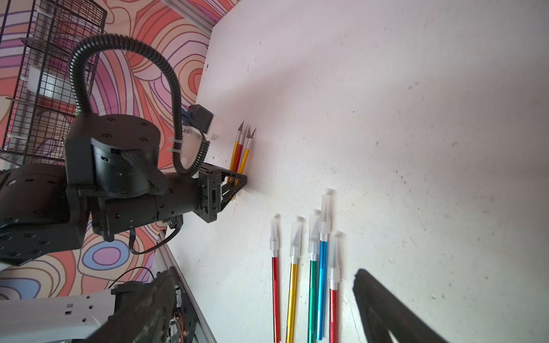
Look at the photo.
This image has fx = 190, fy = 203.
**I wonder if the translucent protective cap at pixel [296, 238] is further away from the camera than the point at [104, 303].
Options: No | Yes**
No

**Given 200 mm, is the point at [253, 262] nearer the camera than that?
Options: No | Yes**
No

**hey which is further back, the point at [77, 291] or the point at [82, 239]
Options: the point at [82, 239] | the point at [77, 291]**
the point at [77, 291]

